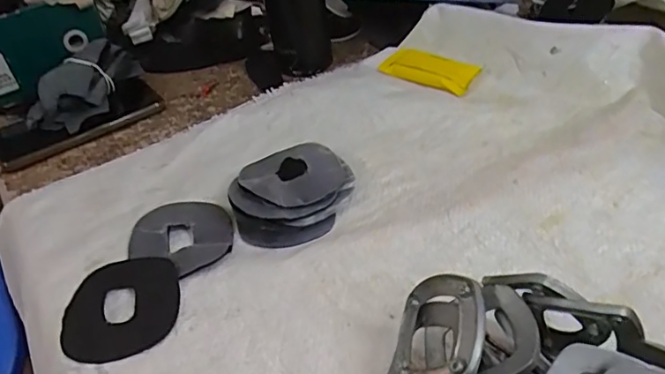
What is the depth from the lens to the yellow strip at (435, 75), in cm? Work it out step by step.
Edge pixels: (388, 57), (471, 82)
Physical span across the view ≈ 8.9 cm
Span in the image = √((471 − 388)² + (82 − 57)²) = 87 px
Focal length ≈ 540 px
Depth = focal length × physical span ÷ span in the image = 540 × 8.9 ÷ 87 = 55.2 cm
